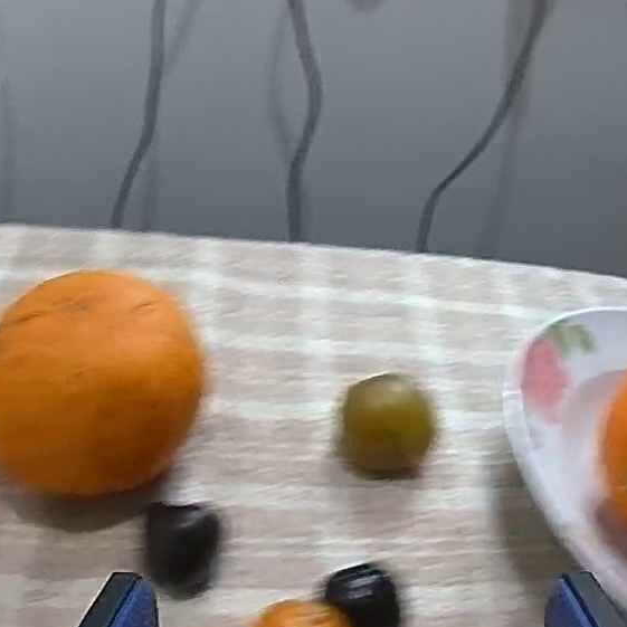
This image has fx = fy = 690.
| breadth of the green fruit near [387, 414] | 0.03 m |
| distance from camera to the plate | 0.25 m |
